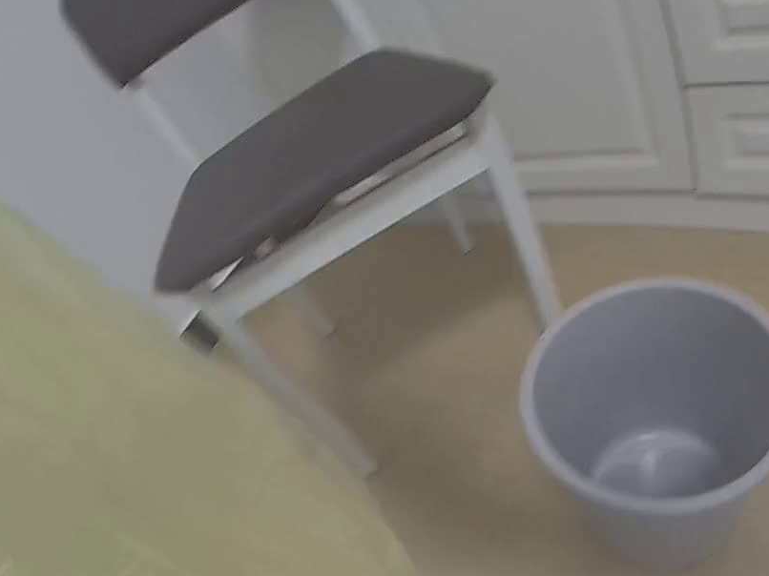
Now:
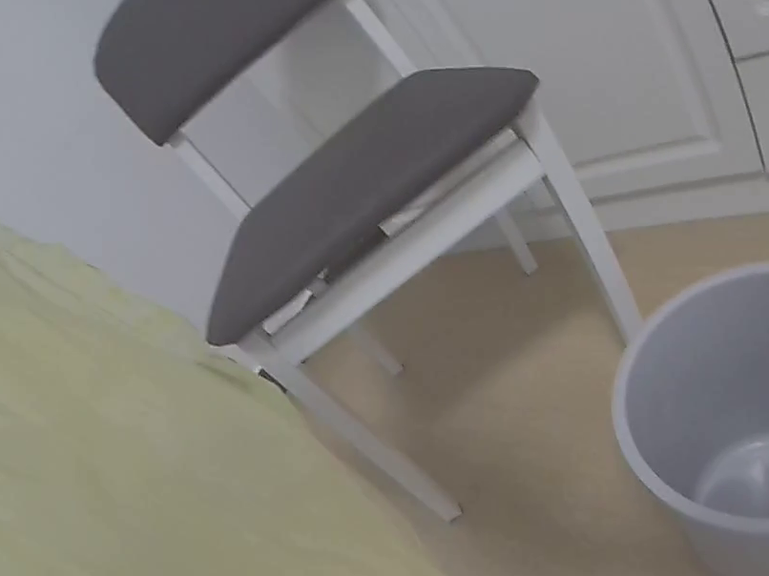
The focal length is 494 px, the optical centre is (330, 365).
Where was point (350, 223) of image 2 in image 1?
[303, 192]
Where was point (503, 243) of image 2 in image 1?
[443, 221]
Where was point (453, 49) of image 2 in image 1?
[419, 31]
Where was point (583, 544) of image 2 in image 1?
[487, 507]
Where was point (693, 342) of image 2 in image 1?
[601, 337]
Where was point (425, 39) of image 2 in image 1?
[392, 17]
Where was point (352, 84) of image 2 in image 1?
[316, 49]
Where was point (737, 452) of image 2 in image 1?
[632, 441]
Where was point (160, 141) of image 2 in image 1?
[119, 85]
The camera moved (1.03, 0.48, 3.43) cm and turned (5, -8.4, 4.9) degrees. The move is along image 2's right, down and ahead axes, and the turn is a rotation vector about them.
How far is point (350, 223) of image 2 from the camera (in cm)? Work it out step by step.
Same point in image 1: (303, 192)
Lens distortion: small
With the camera's turn undone = (303, 192) rotated by (-5, 8.4, -4.9) degrees = (363, 239)
Parallax in y = 239 - 223 = 16 px
Pixels from centre = 239 - 365 = -126 px
Depth = (focal length * move down - pixels from centre * move ahead) / parallax = (494 * 0.48 - (-126) * 3.43) / 16 = (237.12 - (-432.18)) / 16 = 669.3 / 16 = 41.8 cm
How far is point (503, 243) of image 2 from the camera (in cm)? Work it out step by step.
Same point in image 1: (443, 221)
Lens distortion: small
With the camera's turn undone = (443, 221) rotated by (-5, 8.4, -4.9) degrees = (507, 249)
Parallax in y = 249 - 243 = 6 px, too small to triangulate
Estimated depth ~ 99.8 cm
